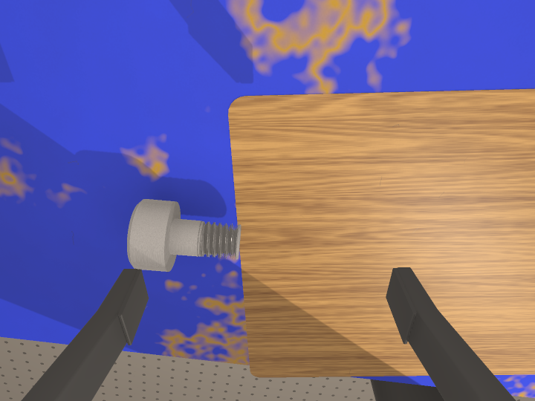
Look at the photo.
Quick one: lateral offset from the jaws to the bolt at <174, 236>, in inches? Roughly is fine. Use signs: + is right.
-2

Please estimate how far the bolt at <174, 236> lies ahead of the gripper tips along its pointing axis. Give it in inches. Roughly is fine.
2

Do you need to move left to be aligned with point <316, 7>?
No.

